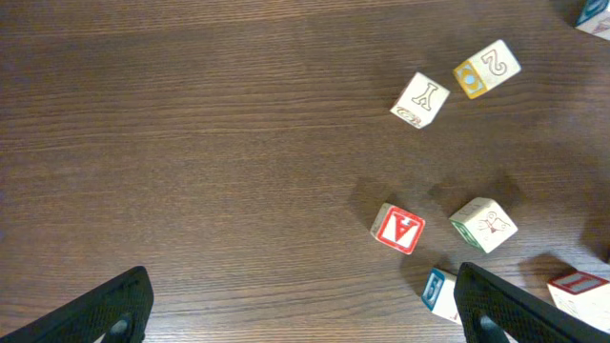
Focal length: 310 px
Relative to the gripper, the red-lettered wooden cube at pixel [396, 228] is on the right.
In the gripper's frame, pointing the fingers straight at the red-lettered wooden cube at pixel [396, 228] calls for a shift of 2.8 inches right and 2.9 inches down.
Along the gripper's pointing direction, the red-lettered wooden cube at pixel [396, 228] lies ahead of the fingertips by 5.0 inches.
